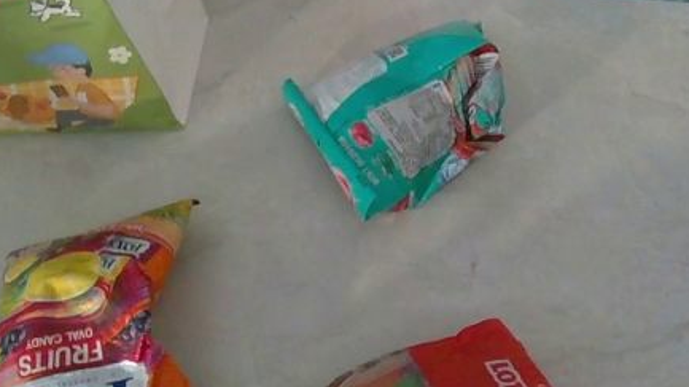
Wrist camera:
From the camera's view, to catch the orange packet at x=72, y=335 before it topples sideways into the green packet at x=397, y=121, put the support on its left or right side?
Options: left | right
right
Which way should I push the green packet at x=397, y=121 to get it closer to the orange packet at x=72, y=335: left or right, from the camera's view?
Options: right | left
left
